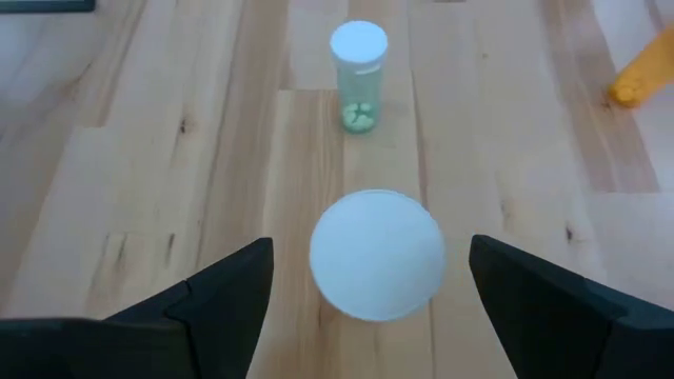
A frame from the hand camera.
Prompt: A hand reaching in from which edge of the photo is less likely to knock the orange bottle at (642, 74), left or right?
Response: Left.

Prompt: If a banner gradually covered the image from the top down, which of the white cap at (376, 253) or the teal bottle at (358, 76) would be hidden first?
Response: The teal bottle.

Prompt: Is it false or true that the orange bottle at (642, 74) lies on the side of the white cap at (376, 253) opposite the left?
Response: True.

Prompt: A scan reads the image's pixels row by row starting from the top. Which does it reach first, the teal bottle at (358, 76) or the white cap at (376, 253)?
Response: The teal bottle.

